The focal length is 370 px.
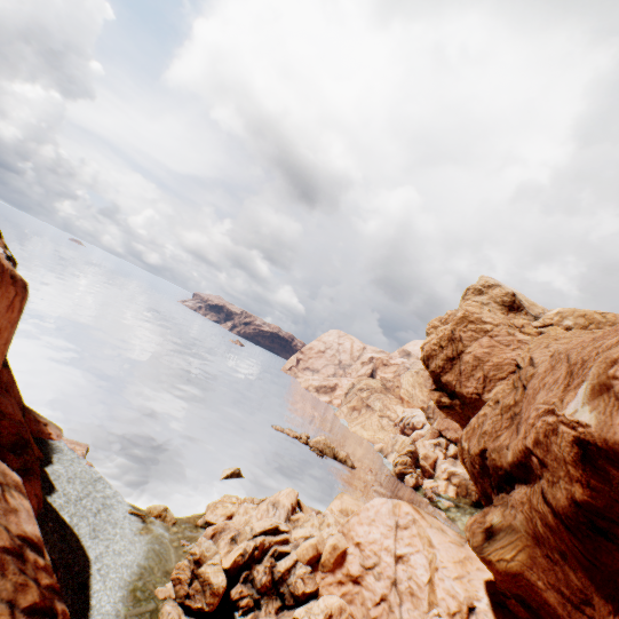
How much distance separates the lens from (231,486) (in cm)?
4097

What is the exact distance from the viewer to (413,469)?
7918 centimetres

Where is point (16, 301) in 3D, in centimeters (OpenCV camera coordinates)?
(-1696, -49, 2087)

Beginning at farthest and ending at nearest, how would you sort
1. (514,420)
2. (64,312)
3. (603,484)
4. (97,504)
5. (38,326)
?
(64,312) > (38,326) > (97,504) > (514,420) > (603,484)

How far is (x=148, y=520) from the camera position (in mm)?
28840

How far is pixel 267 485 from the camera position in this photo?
45624 mm

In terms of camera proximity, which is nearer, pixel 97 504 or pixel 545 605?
pixel 545 605

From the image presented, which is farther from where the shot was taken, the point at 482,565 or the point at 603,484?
the point at 482,565

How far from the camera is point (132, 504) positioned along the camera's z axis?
30.1 metres

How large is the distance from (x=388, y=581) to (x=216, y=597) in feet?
34.3

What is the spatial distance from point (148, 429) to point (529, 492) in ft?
133

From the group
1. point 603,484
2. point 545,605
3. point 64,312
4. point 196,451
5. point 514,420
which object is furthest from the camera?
point 64,312

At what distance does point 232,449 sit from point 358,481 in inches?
1010

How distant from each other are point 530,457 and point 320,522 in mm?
17829

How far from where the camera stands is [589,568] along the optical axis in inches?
556

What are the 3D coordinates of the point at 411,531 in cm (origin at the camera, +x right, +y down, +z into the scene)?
(658, 1435, 2477)

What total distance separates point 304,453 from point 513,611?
1864 inches

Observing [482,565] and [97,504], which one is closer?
[482,565]

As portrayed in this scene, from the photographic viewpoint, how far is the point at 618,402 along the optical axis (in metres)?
12.8

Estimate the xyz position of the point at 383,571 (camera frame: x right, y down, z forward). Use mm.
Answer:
(4665, 16508, 24235)

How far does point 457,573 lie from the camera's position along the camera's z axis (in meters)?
21.8

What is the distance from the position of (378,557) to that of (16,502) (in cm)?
2528

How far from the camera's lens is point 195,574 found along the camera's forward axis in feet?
75.8
